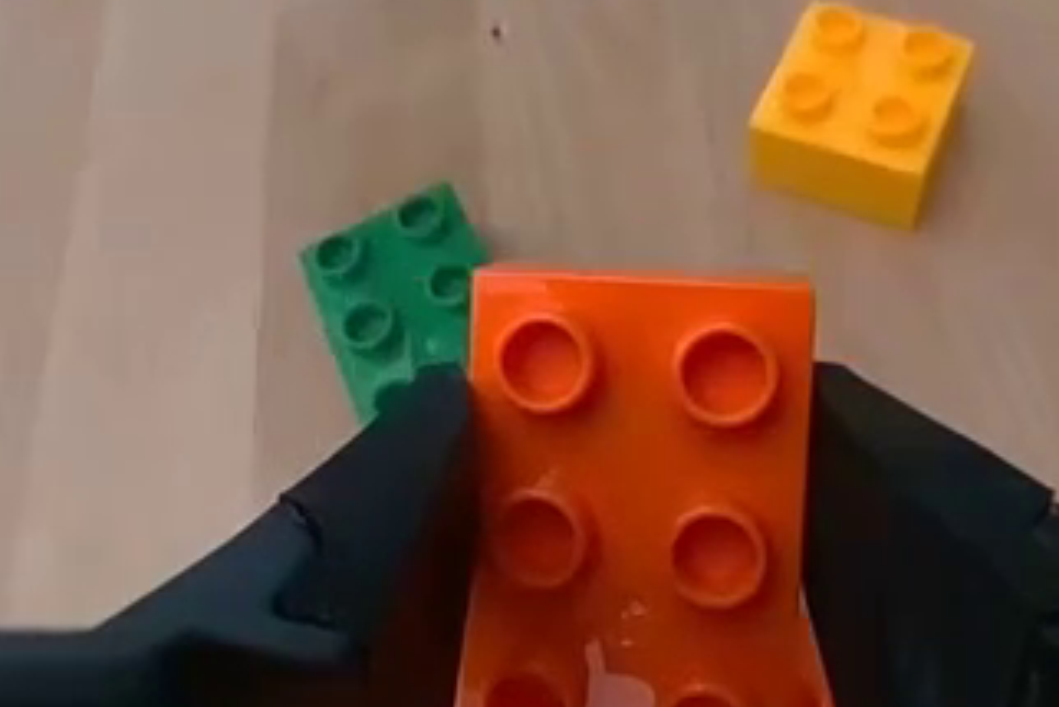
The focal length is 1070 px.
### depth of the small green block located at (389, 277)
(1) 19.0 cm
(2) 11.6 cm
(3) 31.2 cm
1

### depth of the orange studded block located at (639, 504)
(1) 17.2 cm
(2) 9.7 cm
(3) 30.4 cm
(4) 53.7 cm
2

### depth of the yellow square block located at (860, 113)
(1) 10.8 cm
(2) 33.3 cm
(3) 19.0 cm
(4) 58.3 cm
3

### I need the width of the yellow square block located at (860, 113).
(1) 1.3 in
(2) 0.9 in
1

